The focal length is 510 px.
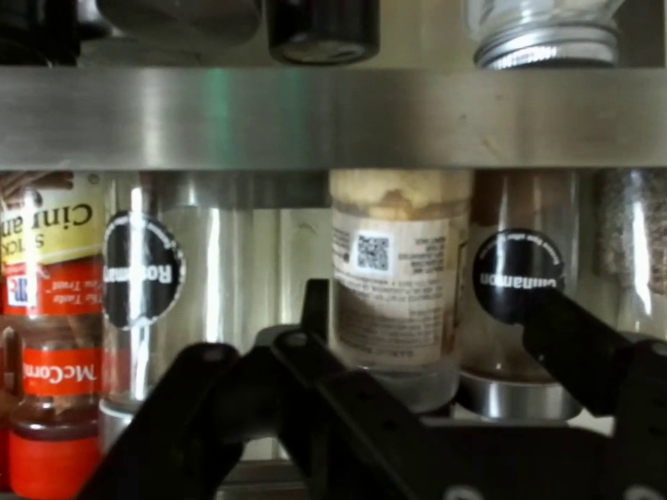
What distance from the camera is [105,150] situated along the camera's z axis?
120 millimetres

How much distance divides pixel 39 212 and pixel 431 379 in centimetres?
12.6

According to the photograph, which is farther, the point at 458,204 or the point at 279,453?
the point at 279,453

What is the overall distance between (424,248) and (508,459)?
56 mm

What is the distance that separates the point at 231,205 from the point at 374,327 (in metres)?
0.06

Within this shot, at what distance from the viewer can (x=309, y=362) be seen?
11.2 centimetres

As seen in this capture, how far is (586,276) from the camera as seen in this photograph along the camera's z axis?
0.572 ft

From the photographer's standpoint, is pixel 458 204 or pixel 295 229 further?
pixel 295 229

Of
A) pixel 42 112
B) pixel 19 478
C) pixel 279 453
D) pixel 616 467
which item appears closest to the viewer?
pixel 616 467

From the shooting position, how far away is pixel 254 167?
12.1cm

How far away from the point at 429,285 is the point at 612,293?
0.09m

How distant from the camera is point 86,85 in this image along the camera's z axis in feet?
0.39

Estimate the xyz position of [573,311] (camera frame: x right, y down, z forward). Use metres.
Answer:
(0.065, 0.017, 0.139)

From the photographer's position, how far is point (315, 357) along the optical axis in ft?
0.38

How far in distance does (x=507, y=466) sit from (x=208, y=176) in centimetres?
10.4

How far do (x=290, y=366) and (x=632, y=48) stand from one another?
8.16 inches

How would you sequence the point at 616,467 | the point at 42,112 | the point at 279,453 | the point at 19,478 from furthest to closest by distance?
the point at 279,453 → the point at 19,478 → the point at 42,112 → the point at 616,467

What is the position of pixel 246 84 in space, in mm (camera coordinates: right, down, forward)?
(-21, -39, 121)

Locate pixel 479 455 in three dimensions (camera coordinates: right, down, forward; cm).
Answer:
(2.5, 3.5, 8.8)

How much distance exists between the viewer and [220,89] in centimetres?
12.1

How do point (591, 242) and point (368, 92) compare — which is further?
point (591, 242)

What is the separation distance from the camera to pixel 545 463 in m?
0.09

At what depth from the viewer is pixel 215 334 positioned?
0.15 meters
